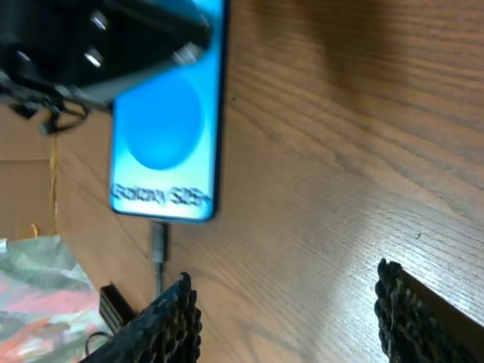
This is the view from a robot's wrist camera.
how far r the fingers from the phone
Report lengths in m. 0.124 meters
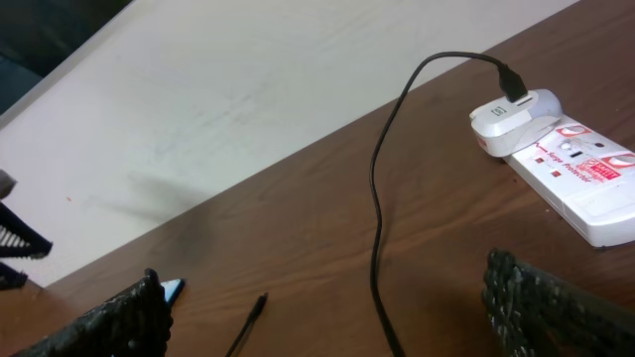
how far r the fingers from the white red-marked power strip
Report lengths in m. 0.254 meters
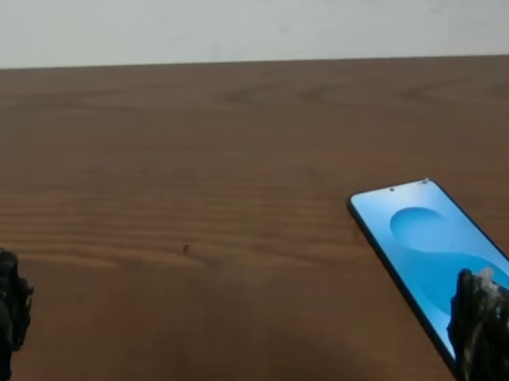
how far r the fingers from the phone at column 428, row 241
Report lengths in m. 0.261 meters
